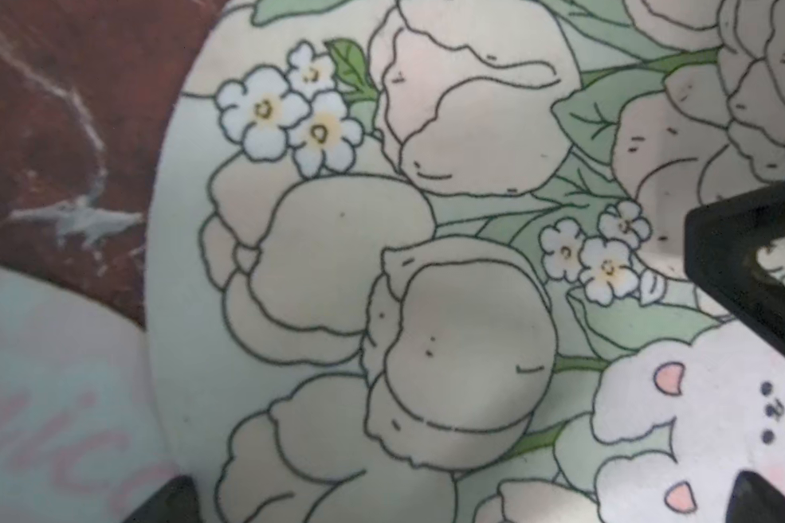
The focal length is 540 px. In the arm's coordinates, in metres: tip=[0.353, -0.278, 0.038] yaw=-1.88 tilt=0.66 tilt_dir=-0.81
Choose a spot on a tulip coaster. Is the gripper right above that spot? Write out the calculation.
Tulip coaster: pixel (524, 57)
Spot straight below the gripper: (431, 456)
Gap right in the image ≈ 0.021 m
Gap up in the image ≈ 0.081 m
Image right, in the arm's axes = (cos(yaw), sin(yaw)) = (cos(-1.88), sin(-1.88)) = (-0.304, -0.953)
Image up, in the arm's axes = (-sin(yaw), cos(yaw)) = (0.953, -0.304)
Move = gap right · image right + gap up · image up = 0.021 · (-0.304, -0.953) + 0.081 · (0.953, -0.304) = (0.071, -0.045) m
New position = tip + move = (0.353, -0.278) + (0.071, -0.045) = (0.424, -0.323) m
Distance to move = √(0.071² + (-0.045)²) = 0.084 m
Lined up (within 0.02 m)? 0.084 ≥ 0.02, so no
